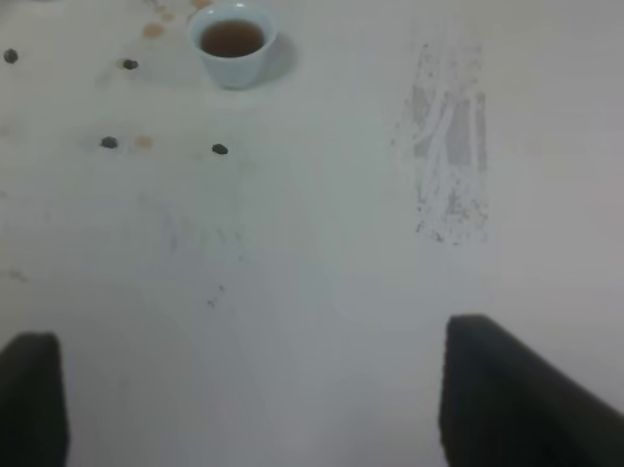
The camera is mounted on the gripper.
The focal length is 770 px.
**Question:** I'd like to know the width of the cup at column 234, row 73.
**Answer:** 6 centimetres

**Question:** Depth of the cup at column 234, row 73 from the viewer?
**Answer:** 50 centimetres

